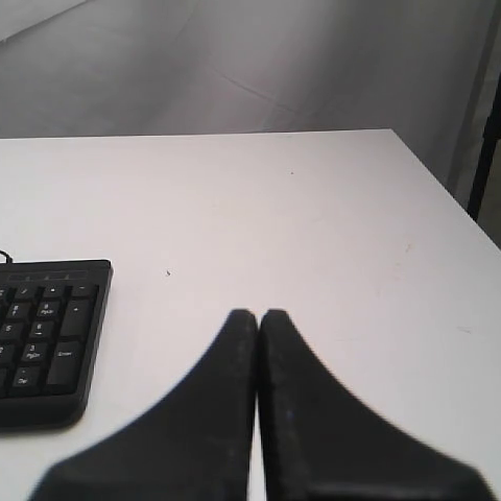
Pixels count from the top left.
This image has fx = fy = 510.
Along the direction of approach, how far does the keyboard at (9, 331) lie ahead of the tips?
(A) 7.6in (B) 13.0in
A
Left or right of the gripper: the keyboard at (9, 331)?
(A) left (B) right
A
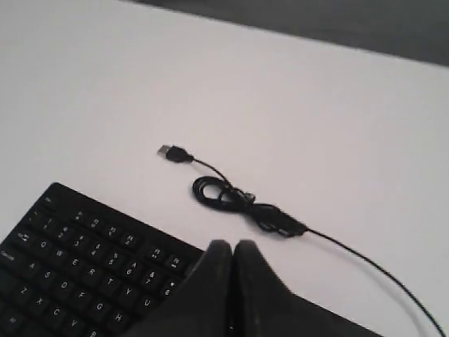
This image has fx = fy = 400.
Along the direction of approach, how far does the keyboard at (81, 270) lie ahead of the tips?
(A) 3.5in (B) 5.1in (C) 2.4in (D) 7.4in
D
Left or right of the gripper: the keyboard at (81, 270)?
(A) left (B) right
A
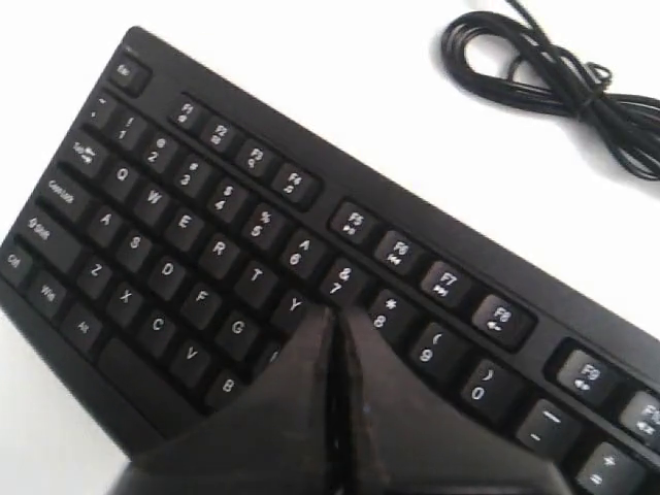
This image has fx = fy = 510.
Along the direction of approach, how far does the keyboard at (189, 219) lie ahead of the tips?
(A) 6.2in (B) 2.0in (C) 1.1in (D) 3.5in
D
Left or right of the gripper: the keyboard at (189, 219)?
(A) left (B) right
A
